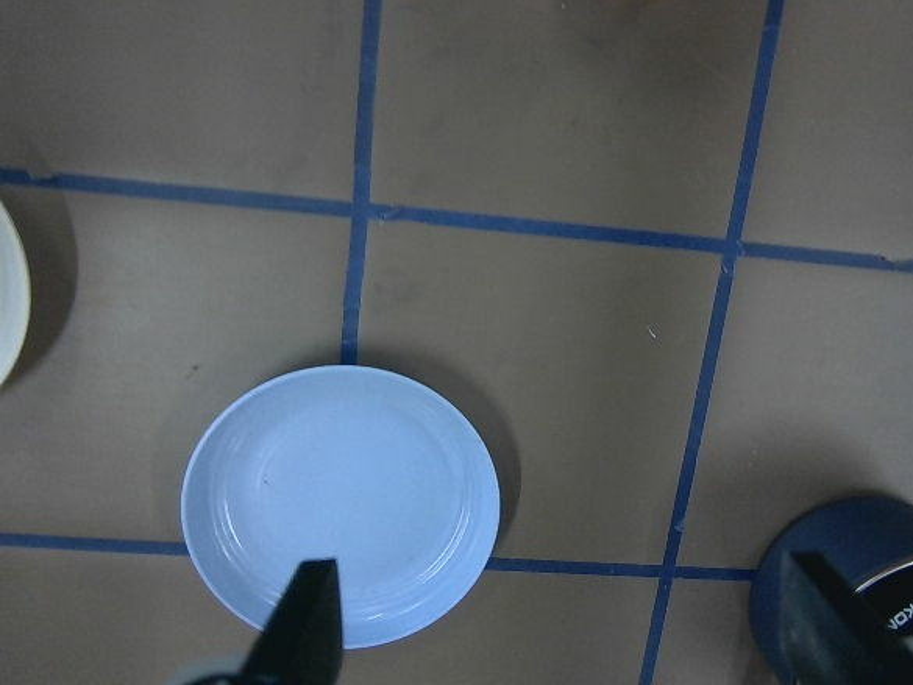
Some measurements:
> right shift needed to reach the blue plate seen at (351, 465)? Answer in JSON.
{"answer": false}
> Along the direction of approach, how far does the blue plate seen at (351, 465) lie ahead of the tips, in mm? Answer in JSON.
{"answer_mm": 314}
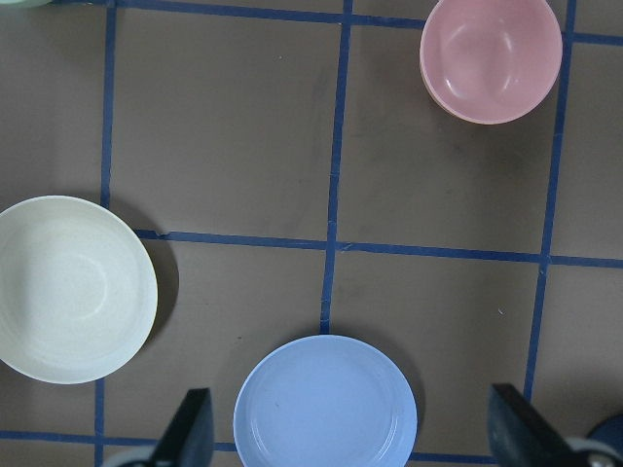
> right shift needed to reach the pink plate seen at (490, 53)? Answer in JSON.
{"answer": true}
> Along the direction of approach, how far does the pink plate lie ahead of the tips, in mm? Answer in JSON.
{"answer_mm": 339}
